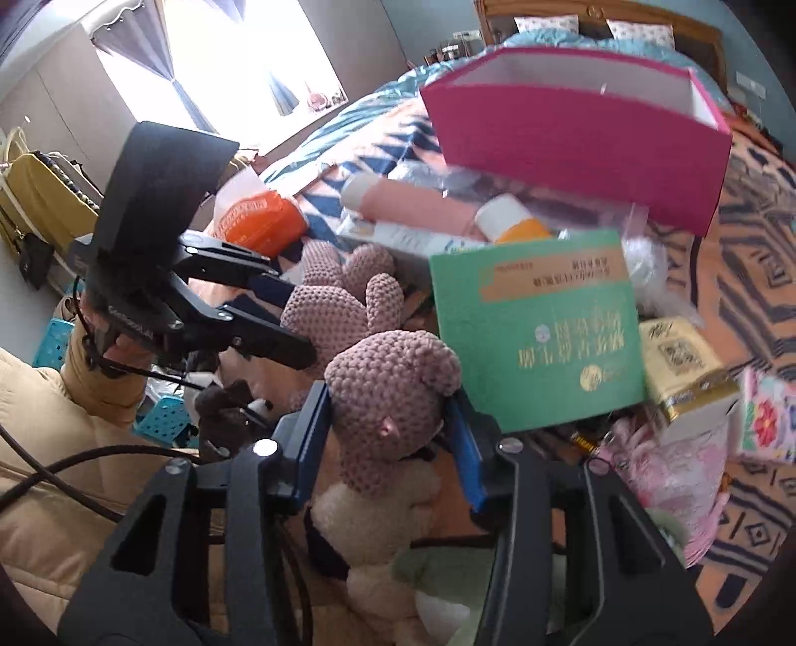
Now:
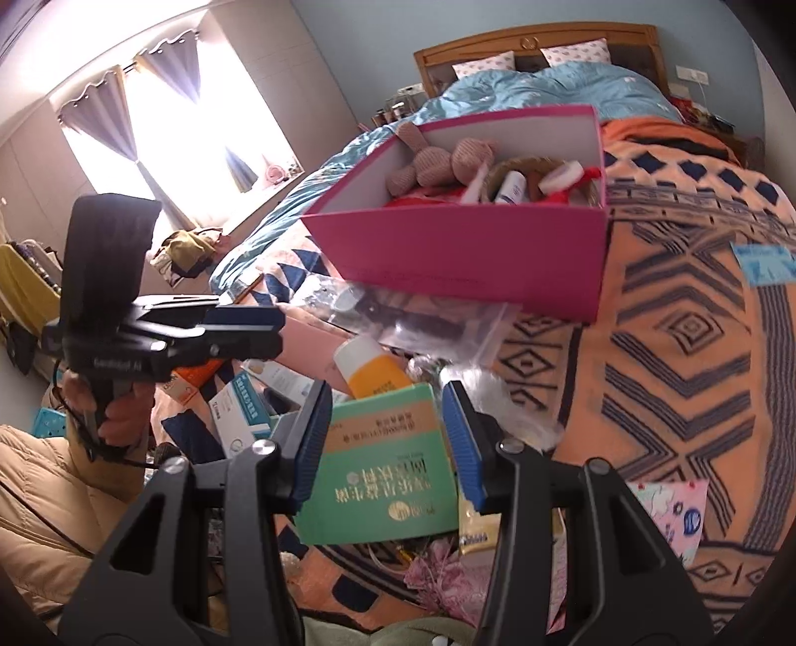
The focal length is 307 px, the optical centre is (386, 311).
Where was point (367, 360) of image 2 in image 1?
[517, 221]
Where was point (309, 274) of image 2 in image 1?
[400, 161]
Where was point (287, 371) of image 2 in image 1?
[413, 230]
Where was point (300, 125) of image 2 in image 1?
[349, 55]
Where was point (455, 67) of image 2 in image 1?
[517, 20]
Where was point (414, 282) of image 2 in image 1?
[539, 169]
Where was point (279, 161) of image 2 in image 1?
[322, 89]
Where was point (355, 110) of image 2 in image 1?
[405, 48]
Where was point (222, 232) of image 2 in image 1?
[258, 152]
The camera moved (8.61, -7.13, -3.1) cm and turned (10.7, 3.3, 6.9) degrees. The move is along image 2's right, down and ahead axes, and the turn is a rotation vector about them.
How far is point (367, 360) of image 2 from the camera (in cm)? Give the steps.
Match in image 1: (517, 221)
Lens distortion: too large to triangulate
Depth by eye ≈ 22.9 cm
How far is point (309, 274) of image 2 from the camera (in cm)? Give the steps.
Match in image 1: (400, 161)
Lens distortion: too large to triangulate
Depth by eye ≈ 43.7 cm
